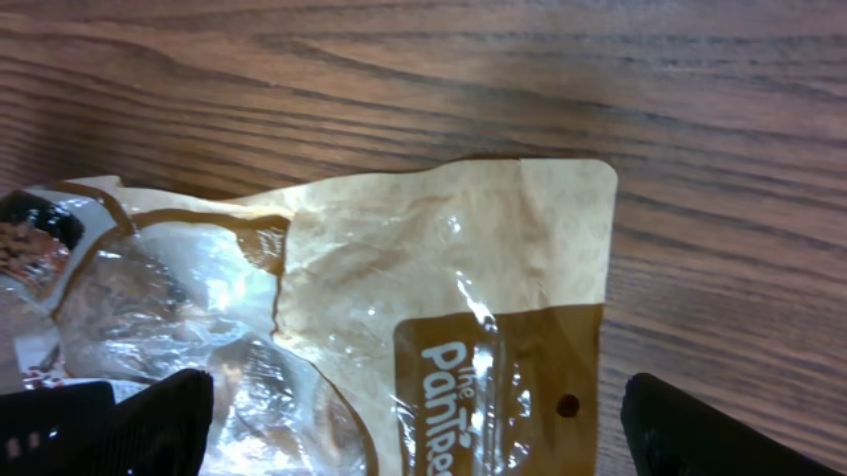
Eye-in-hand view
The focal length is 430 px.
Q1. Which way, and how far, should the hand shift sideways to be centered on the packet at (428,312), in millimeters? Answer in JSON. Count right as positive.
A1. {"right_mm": 3}

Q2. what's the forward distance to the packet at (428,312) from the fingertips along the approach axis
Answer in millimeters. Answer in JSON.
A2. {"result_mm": 45}

